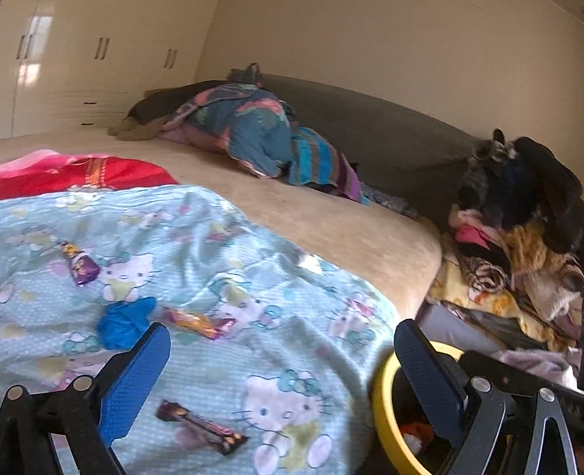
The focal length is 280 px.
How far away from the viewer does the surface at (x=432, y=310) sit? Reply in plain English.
The surface at (x=432, y=310) has a depth from the camera of 0.96 m.
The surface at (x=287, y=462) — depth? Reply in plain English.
The distance from the camera to the surface at (x=287, y=462) is 0.19 m.
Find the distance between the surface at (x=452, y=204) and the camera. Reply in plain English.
The distance from the camera to the surface at (x=452, y=204) is 1.39 m.
